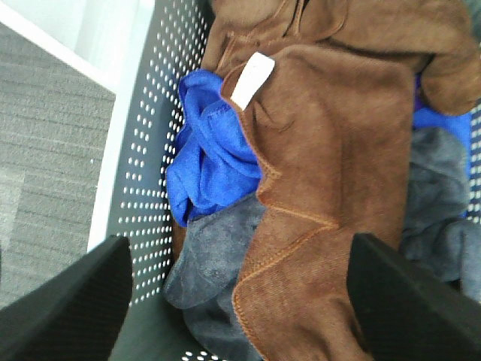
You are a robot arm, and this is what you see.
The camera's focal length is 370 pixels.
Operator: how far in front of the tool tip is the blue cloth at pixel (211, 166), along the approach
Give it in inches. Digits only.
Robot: 7.5
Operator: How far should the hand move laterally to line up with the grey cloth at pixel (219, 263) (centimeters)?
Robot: left: 1.3
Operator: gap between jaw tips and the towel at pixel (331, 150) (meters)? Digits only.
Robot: 0.154
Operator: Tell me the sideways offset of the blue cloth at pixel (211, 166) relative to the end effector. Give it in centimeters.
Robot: left: 2.1
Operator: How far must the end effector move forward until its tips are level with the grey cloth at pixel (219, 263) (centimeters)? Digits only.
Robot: 13.5
